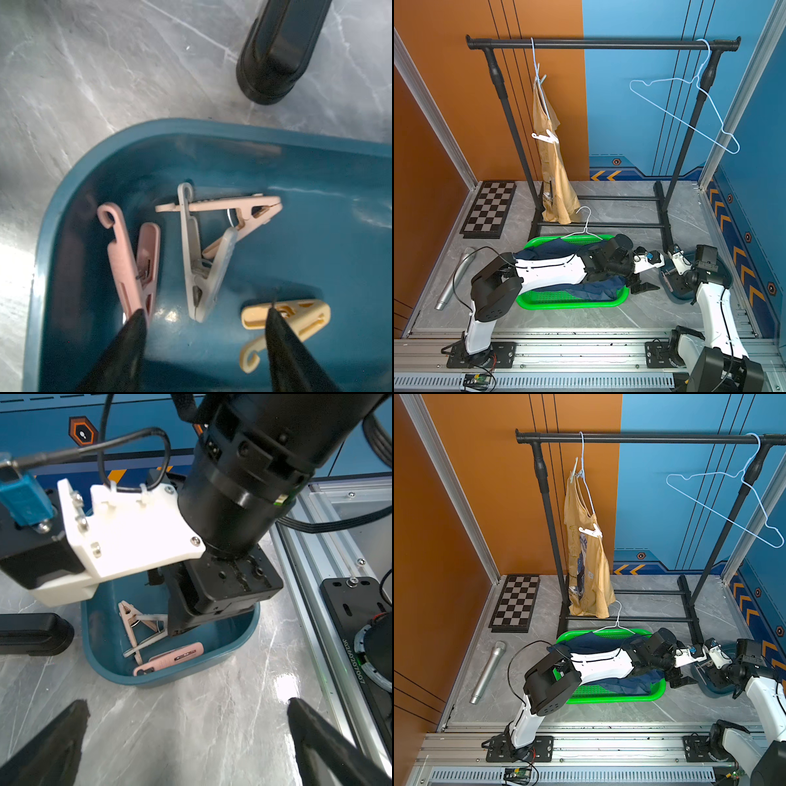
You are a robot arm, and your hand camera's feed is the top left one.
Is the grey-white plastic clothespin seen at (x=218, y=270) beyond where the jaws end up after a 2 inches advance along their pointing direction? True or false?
False.

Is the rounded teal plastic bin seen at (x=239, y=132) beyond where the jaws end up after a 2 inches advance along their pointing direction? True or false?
False.

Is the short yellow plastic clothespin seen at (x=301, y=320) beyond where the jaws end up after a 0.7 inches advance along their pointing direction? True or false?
True.

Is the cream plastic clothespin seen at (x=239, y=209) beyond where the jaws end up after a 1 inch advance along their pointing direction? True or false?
True.

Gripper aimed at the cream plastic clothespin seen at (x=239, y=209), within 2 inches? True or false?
True.

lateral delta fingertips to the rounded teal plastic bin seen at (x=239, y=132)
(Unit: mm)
Should be 12 millimetres to the right.

